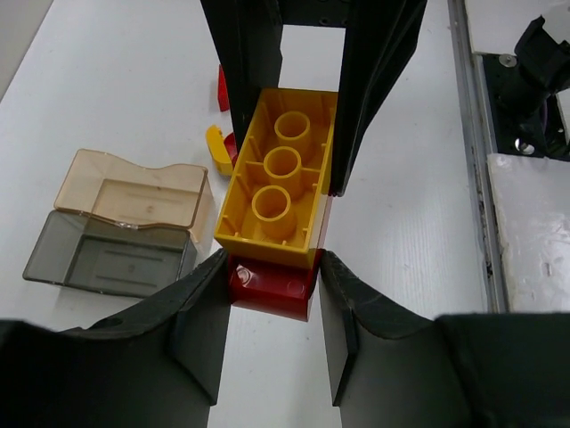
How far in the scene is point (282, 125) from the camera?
0.133m

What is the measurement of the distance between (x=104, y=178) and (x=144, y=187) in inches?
2.23

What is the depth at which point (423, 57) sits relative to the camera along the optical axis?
0.586 meters

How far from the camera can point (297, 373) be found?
0.392 metres

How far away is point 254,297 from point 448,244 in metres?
0.400

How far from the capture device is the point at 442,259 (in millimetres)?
451

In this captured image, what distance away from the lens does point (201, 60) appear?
561 millimetres

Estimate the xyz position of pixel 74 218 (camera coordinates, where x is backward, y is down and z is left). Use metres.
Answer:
(-0.398, -0.001, 0.245)

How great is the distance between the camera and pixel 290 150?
4.92 inches

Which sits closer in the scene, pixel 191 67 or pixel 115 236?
pixel 115 236

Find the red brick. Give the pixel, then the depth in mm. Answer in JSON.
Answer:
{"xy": [272, 285], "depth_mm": 126}

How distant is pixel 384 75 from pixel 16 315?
1.546ft

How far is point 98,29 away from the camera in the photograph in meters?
0.576

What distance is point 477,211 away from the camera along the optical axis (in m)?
0.481

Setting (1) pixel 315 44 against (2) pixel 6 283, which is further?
(1) pixel 315 44

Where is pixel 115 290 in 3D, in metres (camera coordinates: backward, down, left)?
(-0.415, 0.085, 0.207)

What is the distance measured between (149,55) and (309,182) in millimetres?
550

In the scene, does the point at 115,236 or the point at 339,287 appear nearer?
the point at 339,287

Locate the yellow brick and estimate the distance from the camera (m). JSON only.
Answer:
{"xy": [281, 174], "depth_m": 0.135}
